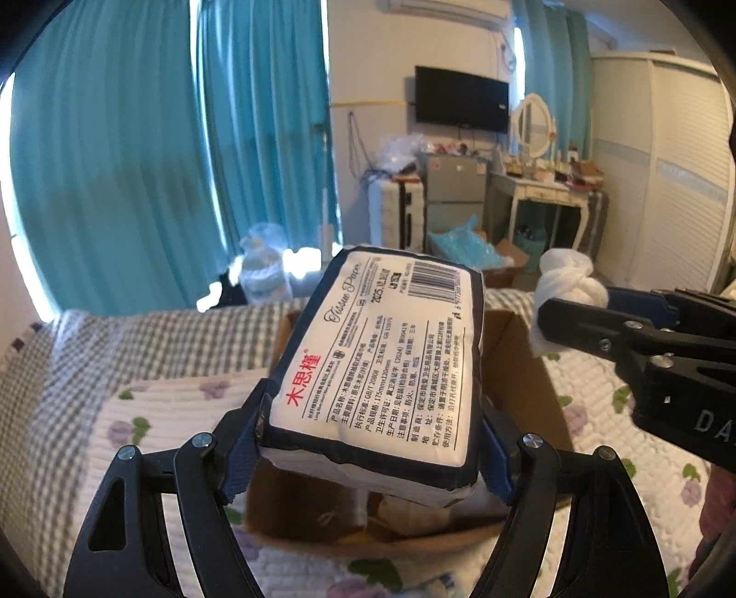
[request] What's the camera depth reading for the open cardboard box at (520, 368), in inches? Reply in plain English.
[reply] Roughly 9.2 inches.
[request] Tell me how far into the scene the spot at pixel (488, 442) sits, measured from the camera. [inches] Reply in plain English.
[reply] Approximately 2.8 inches.
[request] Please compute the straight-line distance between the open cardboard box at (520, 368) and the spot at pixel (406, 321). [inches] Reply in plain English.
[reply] Just about 7.5 inches.
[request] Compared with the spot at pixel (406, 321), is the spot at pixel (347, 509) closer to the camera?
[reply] nope
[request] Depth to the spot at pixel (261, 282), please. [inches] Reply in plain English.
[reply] About 54.3 inches.
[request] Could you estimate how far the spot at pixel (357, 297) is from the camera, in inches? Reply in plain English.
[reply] I'd say 4.5 inches.
